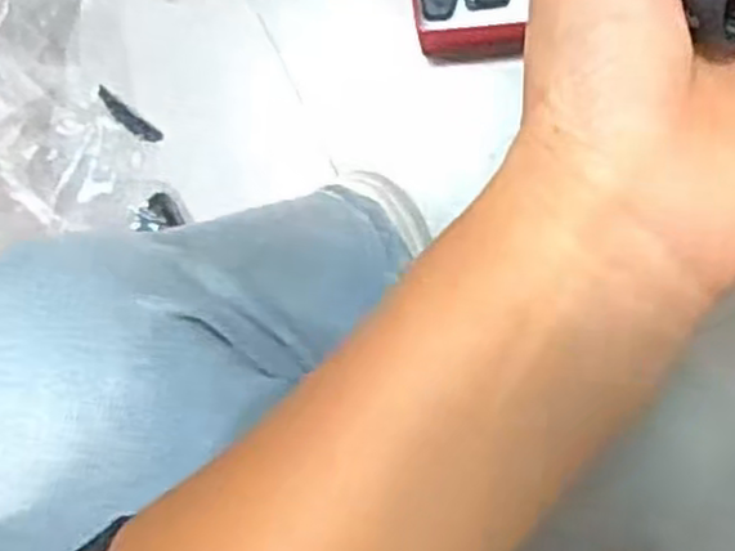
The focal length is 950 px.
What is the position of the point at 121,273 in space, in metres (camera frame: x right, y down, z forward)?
(-0.061, -0.001, 0.245)

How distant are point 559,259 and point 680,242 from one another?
0.077 feet

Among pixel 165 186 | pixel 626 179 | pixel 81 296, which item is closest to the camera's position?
pixel 626 179

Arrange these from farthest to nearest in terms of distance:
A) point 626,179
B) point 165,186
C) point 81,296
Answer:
point 165,186, point 81,296, point 626,179

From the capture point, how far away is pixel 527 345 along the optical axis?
18.2 cm

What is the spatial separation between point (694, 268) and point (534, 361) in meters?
0.04

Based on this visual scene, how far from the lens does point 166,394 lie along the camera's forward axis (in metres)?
0.24

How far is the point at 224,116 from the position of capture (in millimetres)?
699

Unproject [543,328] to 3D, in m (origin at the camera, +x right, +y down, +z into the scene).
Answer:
(0.034, 0.010, 0.181)

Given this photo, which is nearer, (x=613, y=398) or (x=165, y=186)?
(x=613, y=398)

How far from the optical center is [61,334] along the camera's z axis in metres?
0.23

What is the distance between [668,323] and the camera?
0.18 meters

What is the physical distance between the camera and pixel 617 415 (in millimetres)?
189

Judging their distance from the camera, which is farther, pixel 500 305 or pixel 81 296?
pixel 81 296

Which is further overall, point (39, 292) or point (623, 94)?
point (39, 292)

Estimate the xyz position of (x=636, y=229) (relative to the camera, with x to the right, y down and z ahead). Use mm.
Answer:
(51, -9, 176)

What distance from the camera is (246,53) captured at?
0.69 m

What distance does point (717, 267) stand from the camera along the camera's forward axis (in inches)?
7.10

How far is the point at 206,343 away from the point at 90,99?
1.616 feet

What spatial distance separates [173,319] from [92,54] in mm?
508

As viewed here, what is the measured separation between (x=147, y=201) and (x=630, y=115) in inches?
21.50

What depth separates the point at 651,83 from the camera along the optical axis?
17.6 centimetres

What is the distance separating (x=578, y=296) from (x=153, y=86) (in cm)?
57.4
